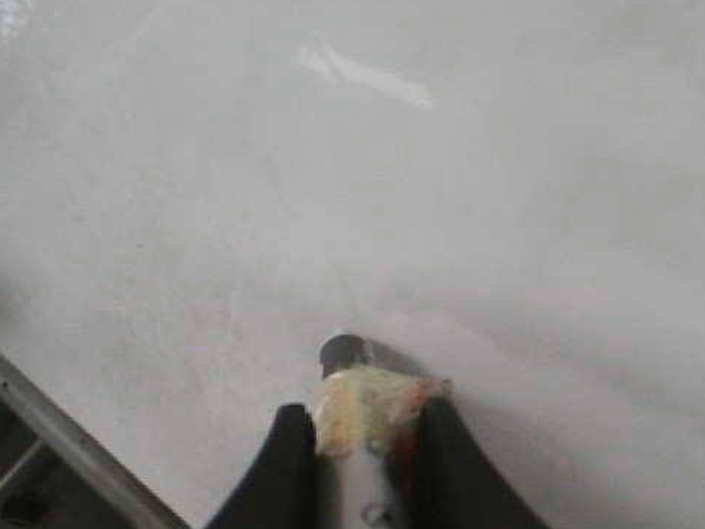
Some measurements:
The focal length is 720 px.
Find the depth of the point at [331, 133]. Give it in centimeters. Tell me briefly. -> Looks like 23.4 cm.
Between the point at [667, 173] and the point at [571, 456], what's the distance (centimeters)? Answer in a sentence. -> It comes to 8.3 cm.
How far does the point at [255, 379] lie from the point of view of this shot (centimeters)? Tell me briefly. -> Around 26.9 cm.
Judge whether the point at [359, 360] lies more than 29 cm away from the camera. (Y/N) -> N
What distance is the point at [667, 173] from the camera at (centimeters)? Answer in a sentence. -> It's roughly 18.0 cm from the lens.
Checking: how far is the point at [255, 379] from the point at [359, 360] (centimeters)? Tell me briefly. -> About 6.0 cm, straight-line.
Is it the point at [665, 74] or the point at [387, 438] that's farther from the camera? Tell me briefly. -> The point at [665, 74], by depth.
